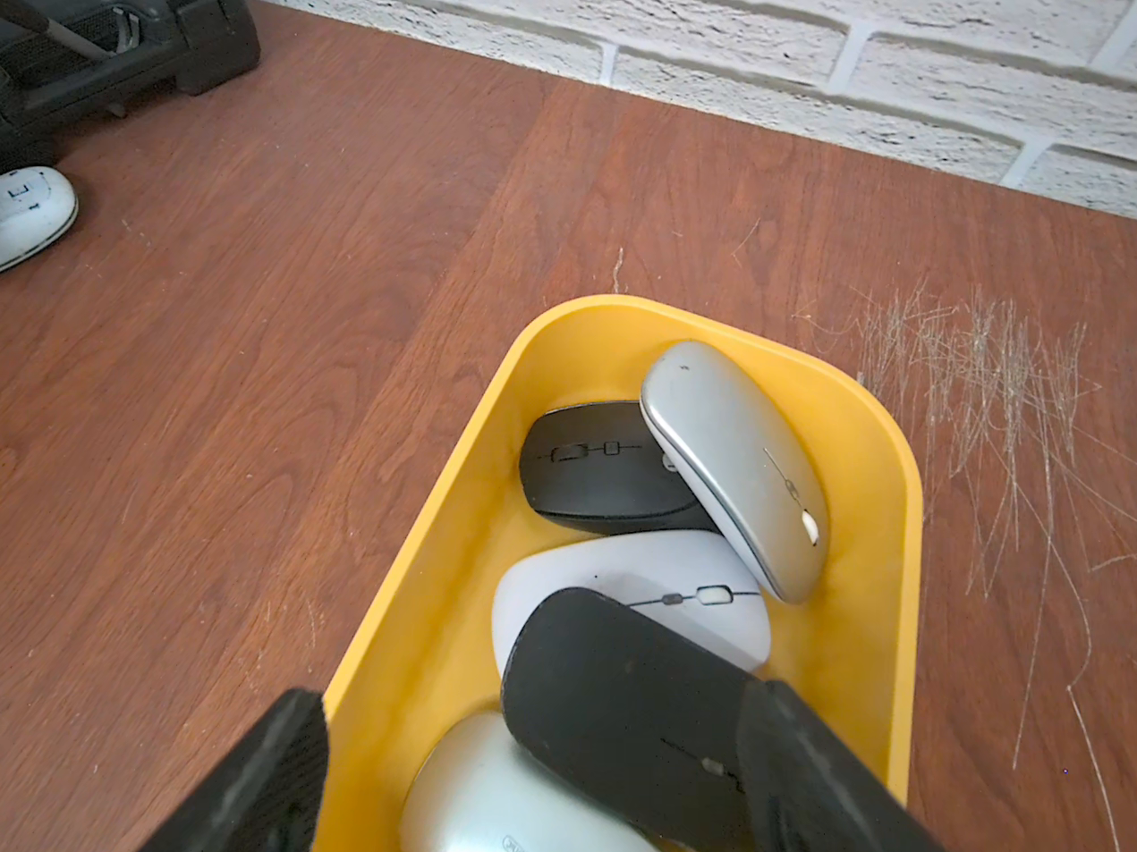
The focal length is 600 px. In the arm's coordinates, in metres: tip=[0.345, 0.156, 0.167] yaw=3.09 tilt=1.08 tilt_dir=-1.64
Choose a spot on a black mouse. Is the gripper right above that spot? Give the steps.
Black mouse: pixel (599, 483)
Going straight down, the gripper lands at: (530, 785)
Offset right in the image ≈ 0.029 m
Offset up in the image ≈ 0.106 m
Image right, in the arm's axes = (cos(yaw), sin(yaw)) = (cos(3.09), sin(3.09)) = (-0.999, 0.052)
Image up, in the arm's axes = (-sin(yaw), cos(yaw)) = (-0.052, -0.999)
Move = offset right × image right + offset up × image up = 0.029 × (-0.999, 0.052) + 0.106 × (-0.052, -0.999) = (-0.034, -0.104) m
Goal = tip + move = (0.345, 0.156) + (-0.034, -0.104) = (0.311, 0.052) m
Length of the move = √((-0.034)² + (-0.104)²) = 0.109 m
Lined up (within 0.02 m)? 0.109 ≥ 0.02, so no
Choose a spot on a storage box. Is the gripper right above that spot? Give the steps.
Storage box: pixel (415, 676)
Going straight down, the gripper lands at: (530, 785)
Offset right in the image ≈ -0.046 m
Offset up in the image ≈ 0.035 m
Image right, in the arm's axes = (cos(yaw), sin(yaw)) = (cos(3.09), sin(3.09)) = (-0.999, 0.052)
Image up, in the arm's axes = (-sin(yaw), cos(yaw)) = (-0.052, -0.999)
Move = offset right × image right + offset up × image up = -0.046 × (-0.999, 0.052) + 0.035 × (-0.052, -0.999) = (0.044, -0.037) m
Goal = tip + move = (0.345, 0.156) + (0.044, -0.037) = (0.389, 0.119) m
Length of the move = √(0.044² + (-0.037)²) = 0.057 m
Lined up (within 0.02 m)? 0.057 ≥ 0.02, so no
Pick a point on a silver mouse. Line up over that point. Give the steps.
Silver mouse: pixel (719, 426)
Going straight down, the gripper lands at: (530, 785)
Offset right in the image ≈ 0.073 m
Offset up in the image ≈ 0.111 m
Image right, in the arm's axes = (cos(yaw), sin(yaw)) = (cos(3.09), sin(3.09)) = (-0.999, 0.052)
Image up, in the arm's axes = (-sin(yaw), cos(yaw)) = (-0.052, -0.999)
Move = offset right × image right + offset up × image up = 0.073 × (-0.999, 0.052) + 0.111 × (-0.052, -0.999) = (-0.079, -0.107) m
Goal = tip + move = (0.345, 0.156) + (-0.079, -0.107) = (0.266, 0.049) m
Length of the move = √((-0.079)² + (-0.107)²) = 0.133 m
Lined up already (within 0.02 m)? 0.133 ≥ 0.02, so no
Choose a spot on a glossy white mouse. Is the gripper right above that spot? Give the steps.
Glossy white mouse: pixel (677, 576)
Going straight down, the gripper lands at: (530, 785)
Offset right in the image ≈ 0.059 m
Offset up in the image ≈ 0.067 m
Image right, in the arm's axes = (cos(yaw), sin(yaw)) = (cos(3.09), sin(3.09)) = (-0.999, 0.052)
Image up, in the arm's axes = (-sin(yaw), cos(yaw)) = (-0.052, -0.999)
Move = offset right × image right + offset up × image up = 0.059 × (-0.999, 0.052) + 0.067 × (-0.052, -0.999) = (-0.062, -0.064) m
Goal = tip + move = (0.345, 0.156) + (-0.062, -0.064) = (0.283, 0.092) m
Length of the move = √((-0.062)² + (-0.064)²) = 0.089 m
Lined up (within 0.02 m)? 0.089 ≥ 0.02, so no
